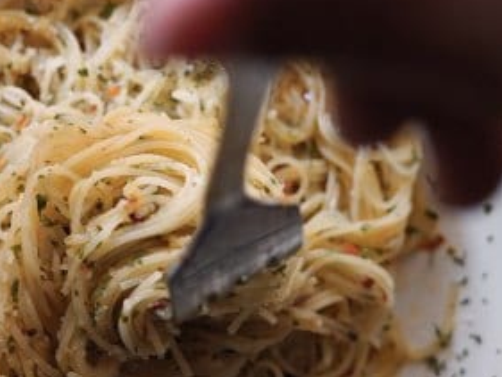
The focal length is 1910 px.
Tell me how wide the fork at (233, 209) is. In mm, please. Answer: I'd say 21 mm.
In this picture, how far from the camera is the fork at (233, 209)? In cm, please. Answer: Its depth is about 39.0 cm.
